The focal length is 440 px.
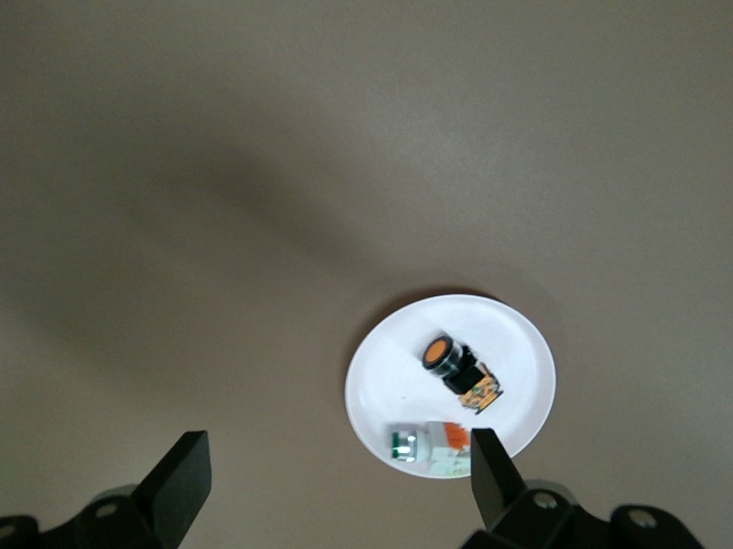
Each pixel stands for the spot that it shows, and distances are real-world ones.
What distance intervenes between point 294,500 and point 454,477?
16.2 cm

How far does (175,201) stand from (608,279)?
368 millimetres

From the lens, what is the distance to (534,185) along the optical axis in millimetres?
355

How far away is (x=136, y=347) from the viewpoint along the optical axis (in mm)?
390

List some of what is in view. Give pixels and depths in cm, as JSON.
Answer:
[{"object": "orange switch", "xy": [460, 372], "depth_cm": 37.0}, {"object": "white plate", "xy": [521, 343], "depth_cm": 39.0}]

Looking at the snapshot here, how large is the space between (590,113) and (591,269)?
127 mm

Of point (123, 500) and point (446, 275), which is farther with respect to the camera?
point (446, 275)

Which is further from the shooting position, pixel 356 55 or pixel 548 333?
pixel 548 333

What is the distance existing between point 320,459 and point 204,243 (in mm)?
233

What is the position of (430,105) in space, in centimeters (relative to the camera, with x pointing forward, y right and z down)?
(33.6, 4.6, -13.0)

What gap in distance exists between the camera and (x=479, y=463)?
135 mm

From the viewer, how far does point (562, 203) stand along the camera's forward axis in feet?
1.18

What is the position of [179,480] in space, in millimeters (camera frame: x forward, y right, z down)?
(125, -54, 58)

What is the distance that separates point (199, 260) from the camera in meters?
0.37

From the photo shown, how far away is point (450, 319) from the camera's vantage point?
38.4 centimetres

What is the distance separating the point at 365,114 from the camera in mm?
337

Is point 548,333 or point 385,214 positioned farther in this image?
point 548,333

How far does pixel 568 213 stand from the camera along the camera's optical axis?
363 mm
